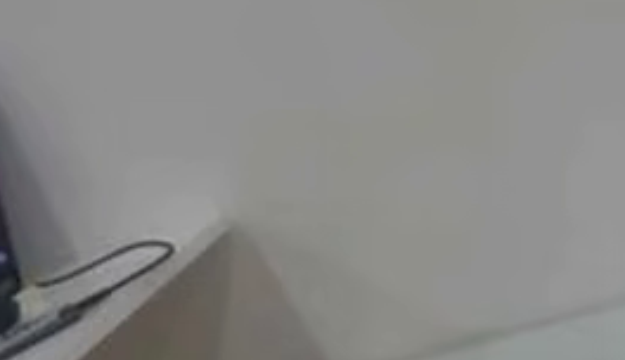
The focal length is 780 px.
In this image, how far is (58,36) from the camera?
2.688 feet

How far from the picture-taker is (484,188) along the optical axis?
2.380 ft

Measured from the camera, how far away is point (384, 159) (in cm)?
74.8

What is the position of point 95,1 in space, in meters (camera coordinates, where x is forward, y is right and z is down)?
(0.797, -0.204, -0.171)

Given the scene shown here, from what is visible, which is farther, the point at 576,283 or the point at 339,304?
the point at 339,304

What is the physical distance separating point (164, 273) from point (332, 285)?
19.8 centimetres

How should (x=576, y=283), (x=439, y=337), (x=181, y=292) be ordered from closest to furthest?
(x=576, y=283) < (x=439, y=337) < (x=181, y=292)

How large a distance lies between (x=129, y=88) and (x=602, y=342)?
1.690 feet

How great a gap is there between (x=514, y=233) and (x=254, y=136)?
271mm

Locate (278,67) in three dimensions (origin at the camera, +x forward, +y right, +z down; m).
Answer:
(0.759, -0.029, -0.106)

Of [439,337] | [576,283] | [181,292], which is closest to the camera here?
[576,283]

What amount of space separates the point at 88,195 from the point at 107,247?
0.058 metres

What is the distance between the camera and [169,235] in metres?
0.836

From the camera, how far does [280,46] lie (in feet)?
2.469

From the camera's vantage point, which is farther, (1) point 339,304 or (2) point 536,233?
(1) point 339,304

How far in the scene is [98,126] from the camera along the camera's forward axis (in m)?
0.831

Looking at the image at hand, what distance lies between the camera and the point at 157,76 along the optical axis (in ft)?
2.620

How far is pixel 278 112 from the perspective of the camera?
77.0cm

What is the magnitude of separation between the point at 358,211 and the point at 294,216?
0.066 meters

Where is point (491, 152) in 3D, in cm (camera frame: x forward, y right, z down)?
(71.6, 16.8, -2.5)

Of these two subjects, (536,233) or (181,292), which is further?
(181,292)

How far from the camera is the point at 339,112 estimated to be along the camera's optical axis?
751mm

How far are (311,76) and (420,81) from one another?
0.343 ft
